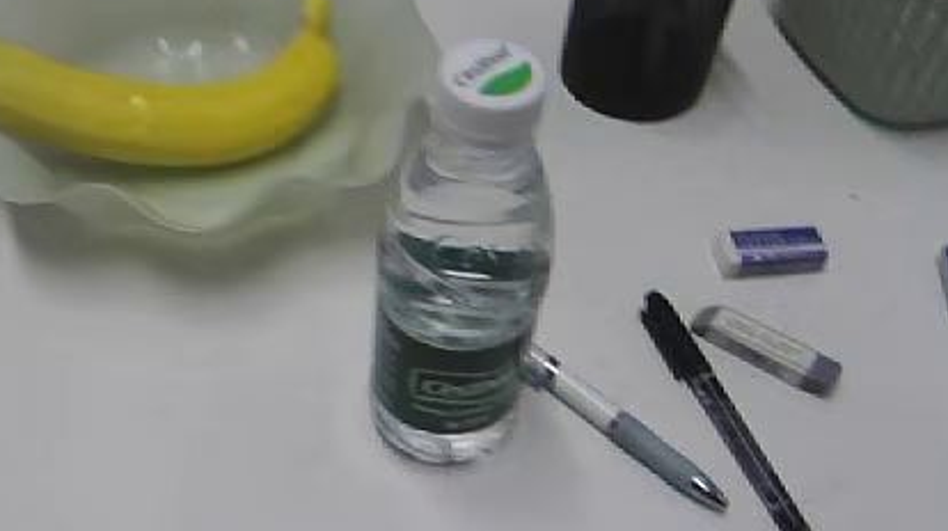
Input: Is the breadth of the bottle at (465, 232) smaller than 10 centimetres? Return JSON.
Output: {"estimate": true}
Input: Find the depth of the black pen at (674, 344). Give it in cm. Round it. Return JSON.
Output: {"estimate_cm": 48}
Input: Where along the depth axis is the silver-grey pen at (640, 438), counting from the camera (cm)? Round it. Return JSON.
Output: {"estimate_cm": 44}
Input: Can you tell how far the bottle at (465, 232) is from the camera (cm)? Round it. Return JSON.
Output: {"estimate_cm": 34}
